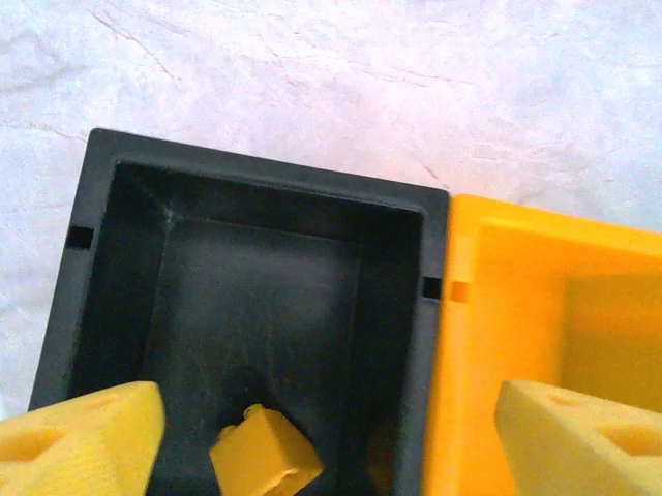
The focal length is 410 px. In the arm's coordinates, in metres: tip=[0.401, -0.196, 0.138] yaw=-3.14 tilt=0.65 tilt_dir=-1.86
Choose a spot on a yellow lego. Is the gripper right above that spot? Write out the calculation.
Yellow lego: pixel (265, 465)
Spot straight below the gripper: (279, 356)
Offset right in the image ≈ -0.009 m
Offset up in the image ≈ -0.039 m
Image right, in the arm's axes = (cos(yaw), sin(yaw)) = (cos(-3.14), sin(-3.14)) = (-1.000, -0.002)
Image up, in the arm's axes = (-sin(yaw), cos(yaw)) = (0.002, -1.000)
Move = offset right · image right + offset up · image up = -0.009 · (-1.000, -0.002) + (-0.039) · (0.002, -1.000) = (0.009, 0.039) m
Goal = tip + move = (0.401, -0.196) + (0.009, 0.039) = (0.410, -0.157) m
Length of the move = √(0.009² + 0.039²) = 0.040 m
Lined up (within 0.02 m)? 0.040 ≥ 0.02, so no
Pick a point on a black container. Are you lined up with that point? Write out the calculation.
Black container: pixel (238, 269)
Spot straight below the gripper: (279, 356)
Offset right in the image ≈ -0.021 m
Offset up in the image ≈ 0.043 m
Image right, in the arm's axes = (cos(yaw), sin(yaw)) = (cos(-3.14), sin(-3.14)) = (-1.000, -0.002)
Image up, in the arm's axes = (-sin(yaw), cos(yaw)) = (0.002, -1.000)
Move = offset right · image right + offset up · image up = -0.021 · (-1.000, -0.002) + 0.043 · (0.002, -1.000) = (0.021, -0.043) m
Goal = tip + move = (0.401, -0.196) + (0.021, -0.043) = (0.422, -0.239) m
Length of the move = √(0.021² + (-0.043)²) = 0.048 m
Lined up (within 0.02 m)? 0.048 ≥ 0.02, so no
